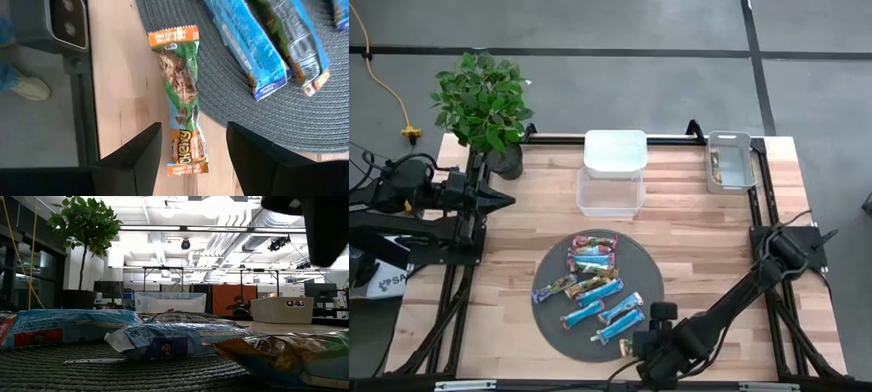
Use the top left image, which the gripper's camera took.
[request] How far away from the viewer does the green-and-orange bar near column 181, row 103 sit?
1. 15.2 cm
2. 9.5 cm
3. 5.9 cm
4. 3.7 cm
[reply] 1. 15.2 cm
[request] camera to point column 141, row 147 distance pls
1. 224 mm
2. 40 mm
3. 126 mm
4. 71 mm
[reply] 4. 71 mm
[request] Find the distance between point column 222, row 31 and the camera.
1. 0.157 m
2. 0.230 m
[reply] 1. 0.157 m
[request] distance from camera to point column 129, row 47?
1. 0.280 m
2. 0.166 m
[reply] 2. 0.166 m
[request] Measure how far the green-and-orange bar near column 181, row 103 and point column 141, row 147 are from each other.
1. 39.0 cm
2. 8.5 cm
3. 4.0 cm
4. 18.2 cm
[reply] 2. 8.5 cm
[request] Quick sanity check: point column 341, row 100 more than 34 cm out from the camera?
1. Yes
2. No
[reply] 2. No
